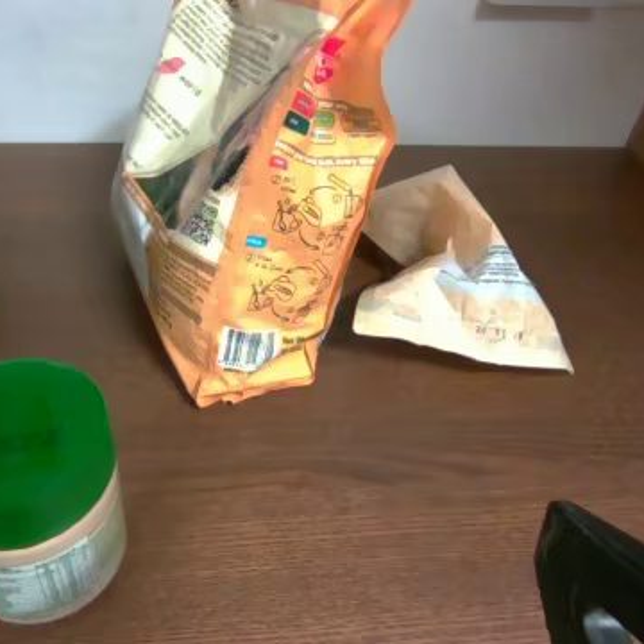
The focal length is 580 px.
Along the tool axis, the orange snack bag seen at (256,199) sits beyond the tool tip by 19.0 centimeters.
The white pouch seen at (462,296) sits 27.2 centimeters from the gripper's fingertips.
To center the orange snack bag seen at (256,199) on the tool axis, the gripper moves 0.6 centimeters to the right and 1.2 centimeters up.
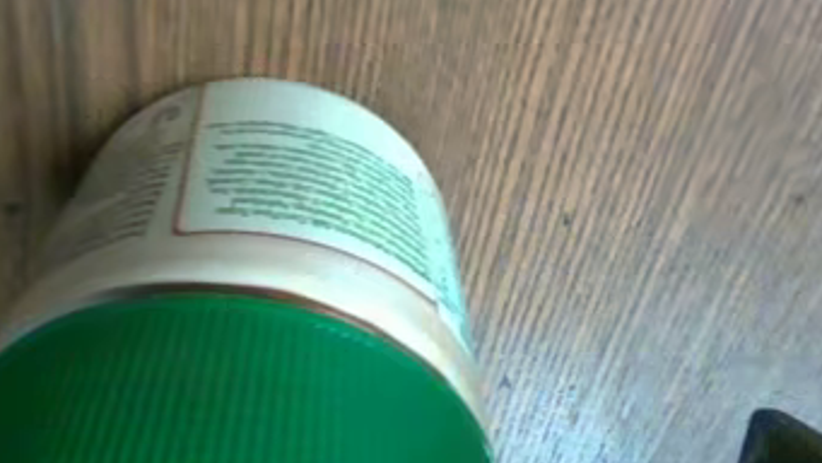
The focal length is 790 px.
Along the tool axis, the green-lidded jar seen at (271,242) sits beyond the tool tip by 0.5 centimeters.
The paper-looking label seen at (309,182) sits 3.4 centimeters from the gripper's fingertips.
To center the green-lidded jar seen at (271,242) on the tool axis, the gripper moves 0.7 centimeters to the left and 2.6 centimeters up.
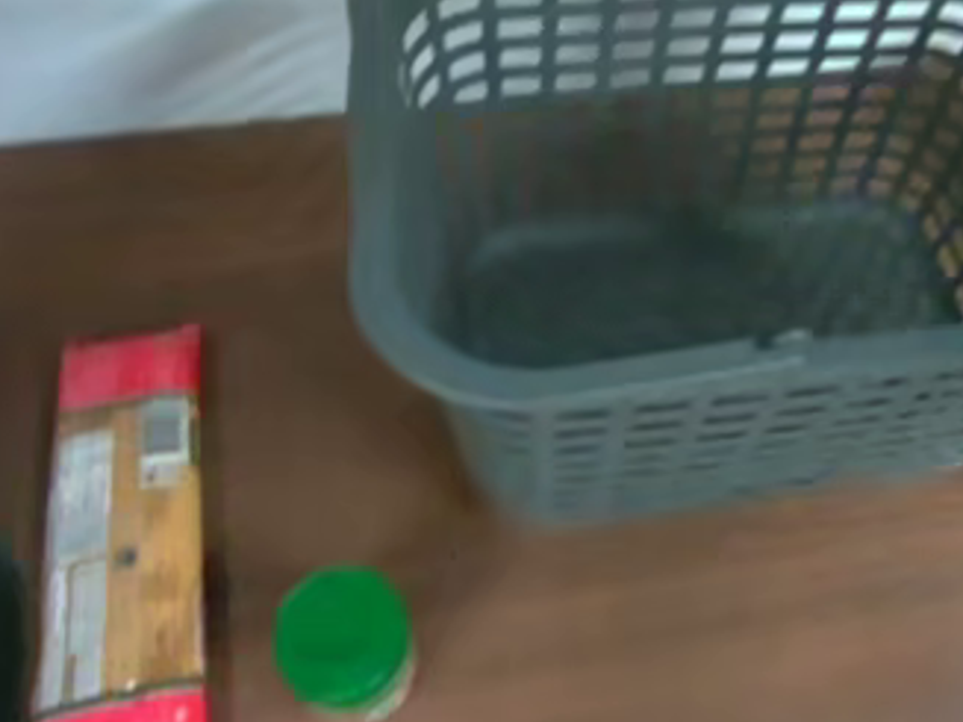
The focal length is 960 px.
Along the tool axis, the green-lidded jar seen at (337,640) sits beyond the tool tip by 27.3 centimeters.
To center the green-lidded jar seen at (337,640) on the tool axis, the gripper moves 14.6 centimeters to the left and 32.0 centimeters down.
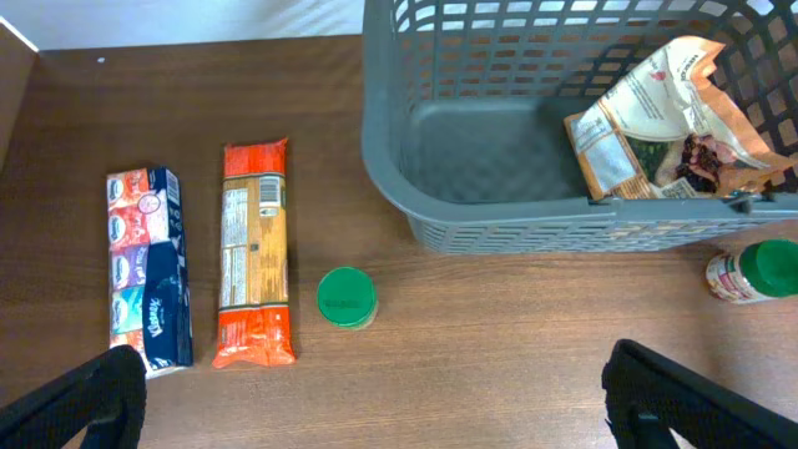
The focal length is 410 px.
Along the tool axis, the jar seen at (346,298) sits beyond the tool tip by 29.7 centimeters.
